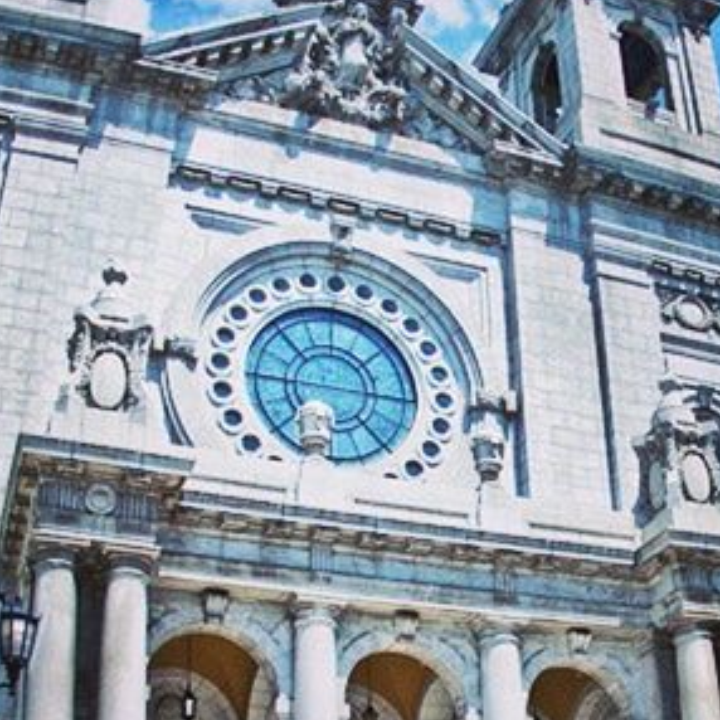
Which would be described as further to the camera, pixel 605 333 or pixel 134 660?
pixel 605 333

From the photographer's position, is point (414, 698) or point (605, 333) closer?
point (414, 698)

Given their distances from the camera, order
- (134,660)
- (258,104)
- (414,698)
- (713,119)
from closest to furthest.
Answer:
(134,660) → (414,698) → (258,104) → (713,119)

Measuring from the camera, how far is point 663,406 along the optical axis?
25817 millimetres

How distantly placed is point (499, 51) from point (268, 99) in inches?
467

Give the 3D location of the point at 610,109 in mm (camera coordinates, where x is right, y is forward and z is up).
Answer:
(6008, 34153, 5987)

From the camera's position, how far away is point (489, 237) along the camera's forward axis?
3093 centimetres

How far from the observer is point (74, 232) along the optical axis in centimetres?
2674

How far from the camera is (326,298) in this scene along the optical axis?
28661 millimetres

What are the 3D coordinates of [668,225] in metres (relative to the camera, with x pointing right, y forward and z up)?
(7.09, 32.51, 3.09)

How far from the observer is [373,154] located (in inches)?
1199

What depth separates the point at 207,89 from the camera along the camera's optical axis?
95.8 ft

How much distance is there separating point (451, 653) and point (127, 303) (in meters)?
7.42

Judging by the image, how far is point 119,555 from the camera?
776 inches

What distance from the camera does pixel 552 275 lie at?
30684mm

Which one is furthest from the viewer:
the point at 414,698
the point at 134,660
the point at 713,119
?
the point at 713,119

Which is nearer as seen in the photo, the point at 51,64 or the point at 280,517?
the point at 280,517

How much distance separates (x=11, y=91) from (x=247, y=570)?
38.5 ft

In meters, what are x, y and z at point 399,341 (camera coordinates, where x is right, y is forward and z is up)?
(0.80, 28.89, 0.37)

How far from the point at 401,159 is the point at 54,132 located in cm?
730

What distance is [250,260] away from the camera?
28246 mm

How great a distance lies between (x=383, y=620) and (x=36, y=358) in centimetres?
801

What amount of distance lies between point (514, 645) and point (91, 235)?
36.3ft
